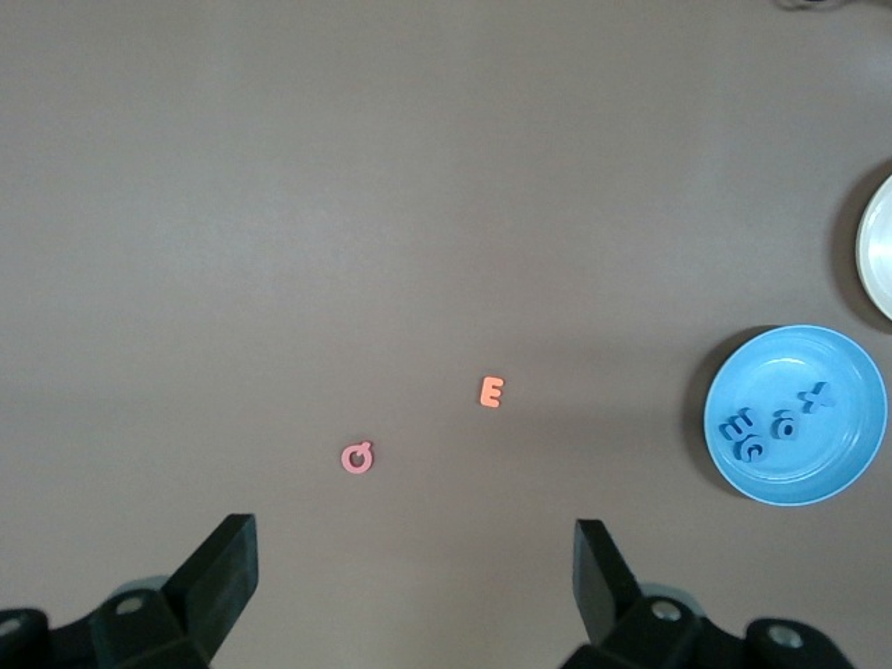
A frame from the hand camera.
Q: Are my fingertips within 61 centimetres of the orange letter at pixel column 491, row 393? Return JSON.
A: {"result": true}
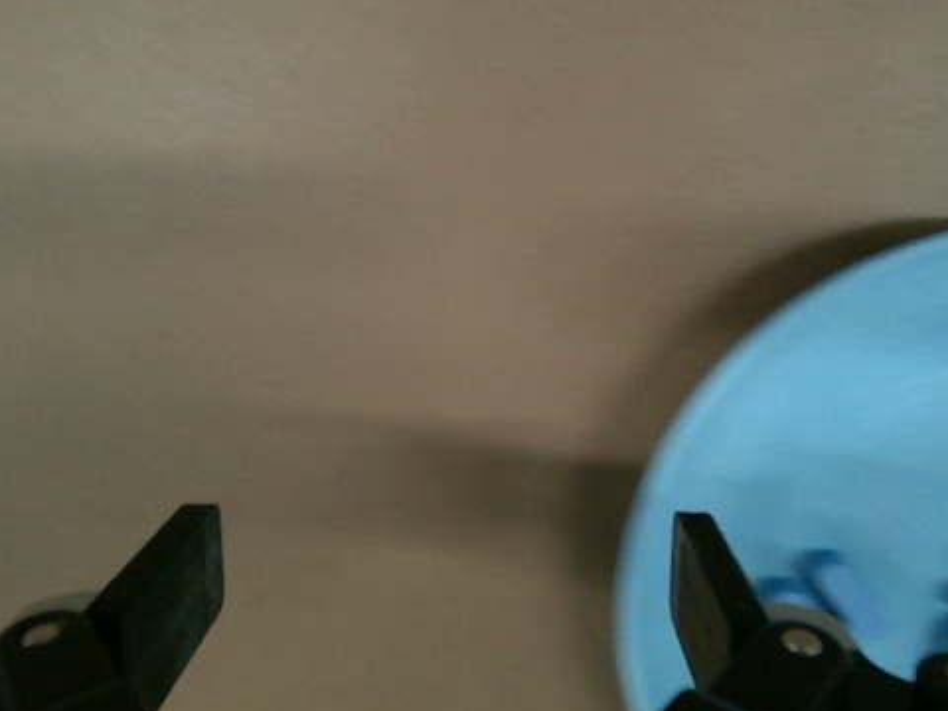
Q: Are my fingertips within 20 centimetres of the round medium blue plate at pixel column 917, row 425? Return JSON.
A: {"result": true}
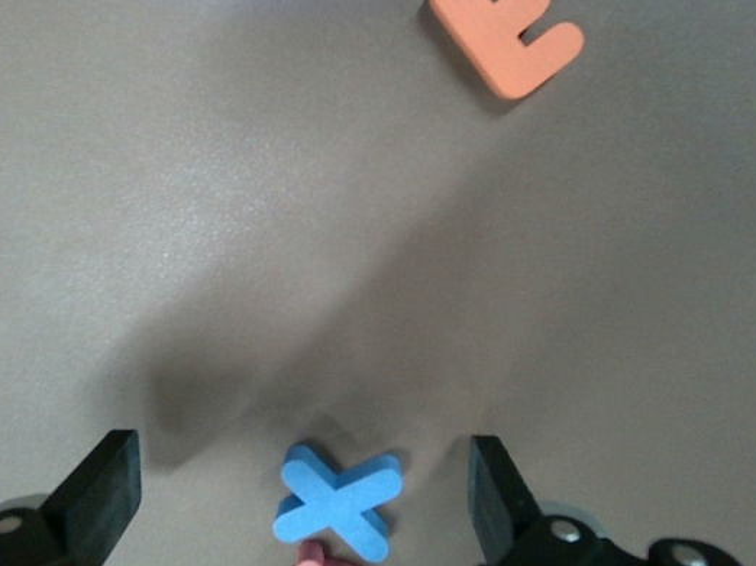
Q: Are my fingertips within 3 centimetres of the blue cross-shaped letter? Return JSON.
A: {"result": true}
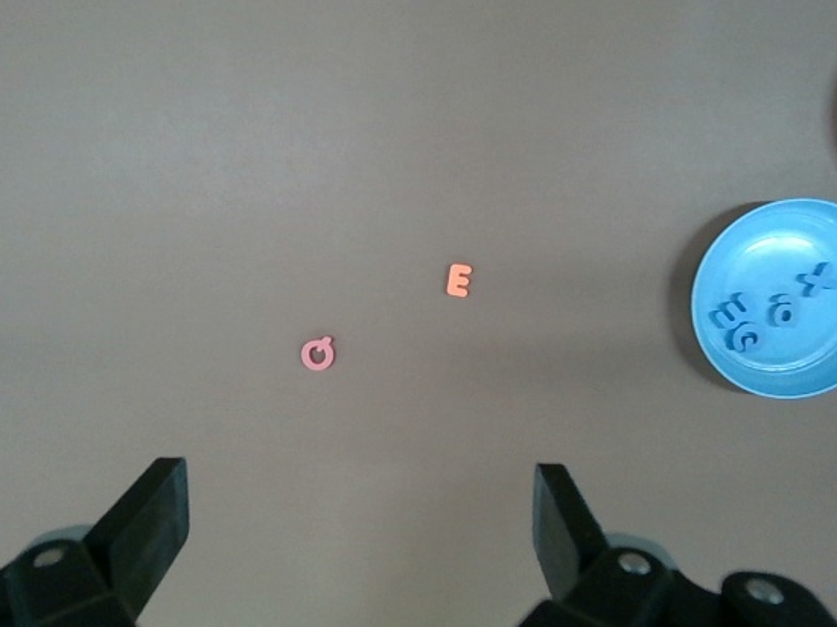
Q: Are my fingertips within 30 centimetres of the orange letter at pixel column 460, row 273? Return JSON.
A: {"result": false}
